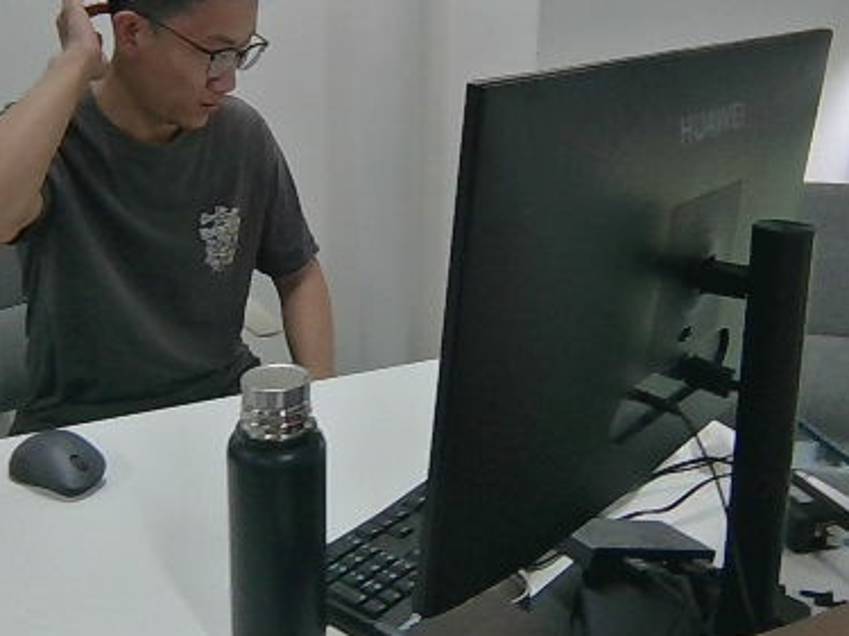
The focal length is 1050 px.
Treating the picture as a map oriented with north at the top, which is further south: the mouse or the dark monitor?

the mouse

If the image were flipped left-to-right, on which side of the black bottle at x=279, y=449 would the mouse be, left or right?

right

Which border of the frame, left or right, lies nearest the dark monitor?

right

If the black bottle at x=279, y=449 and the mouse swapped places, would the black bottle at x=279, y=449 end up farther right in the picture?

no

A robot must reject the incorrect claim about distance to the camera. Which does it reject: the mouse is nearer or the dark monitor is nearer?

the mouse is nearer

